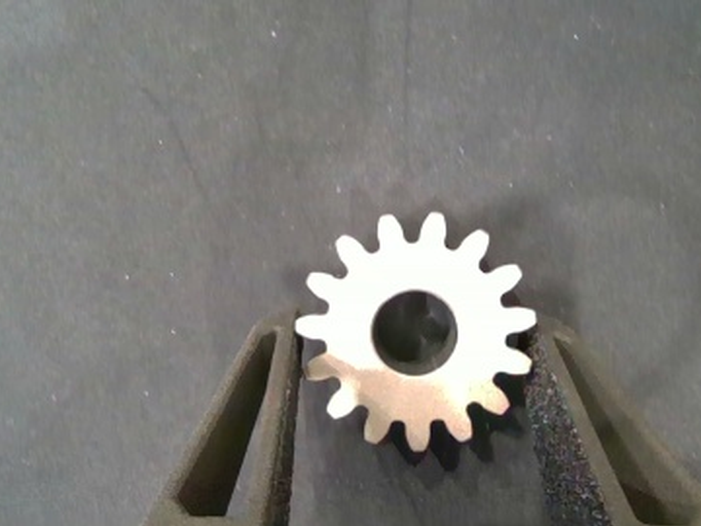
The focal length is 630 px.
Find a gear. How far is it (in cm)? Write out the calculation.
Location: (419, 392)
Opposite edges: (387, 214), (438, 419)
Size in pixels = sqrt((438 - 387)^2 + (419 - 214)^2) = 211 px
Physical size: about 3.9 cm
Depth = focal length * physical size / size in pixels = 630 * 3.9 / 211 = 11.6 cm
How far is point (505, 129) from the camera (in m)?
0.132
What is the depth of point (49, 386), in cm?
14.4
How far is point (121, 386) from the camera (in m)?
0.143
